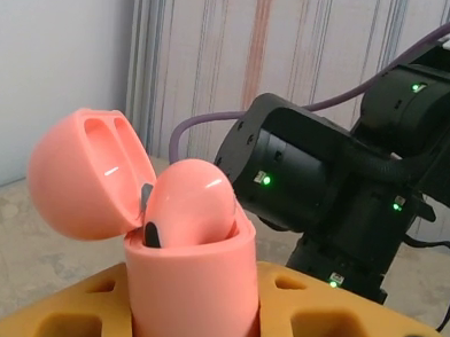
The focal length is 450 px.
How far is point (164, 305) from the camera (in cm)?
6.4
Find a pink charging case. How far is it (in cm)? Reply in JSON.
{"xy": [194, 302], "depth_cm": 6.3}
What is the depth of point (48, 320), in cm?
6.9
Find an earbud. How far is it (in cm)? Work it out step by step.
Location: (192, 204)
Edge pixels: (146, 203), (235, 203)
Span in pixels = 235 − 146 = 89 px
Actual span ≈ 1.5 cm
Depth = focal length × actual span / span in pixels = 450 × 1.5 / 89 = 7.6 cm
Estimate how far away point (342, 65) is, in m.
0.76
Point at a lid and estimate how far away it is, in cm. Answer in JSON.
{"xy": [90, 170], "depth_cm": 6.7}
